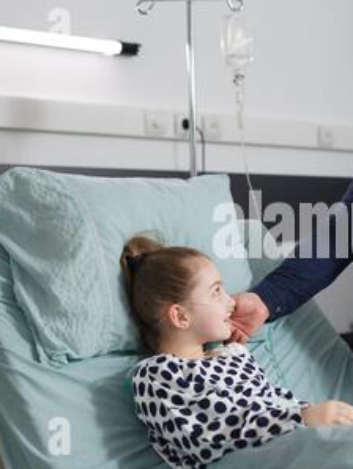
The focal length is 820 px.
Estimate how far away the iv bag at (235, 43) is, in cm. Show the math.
Opposite edges: (237, 12), (237, 74)
Real size ≈ 19.3 cm
Apparent size = 74 − 12 = 62 px
Depth = focal length × real size ÷ apparent size = 820 × 19.3 ÷ 62 = 255.3 cm
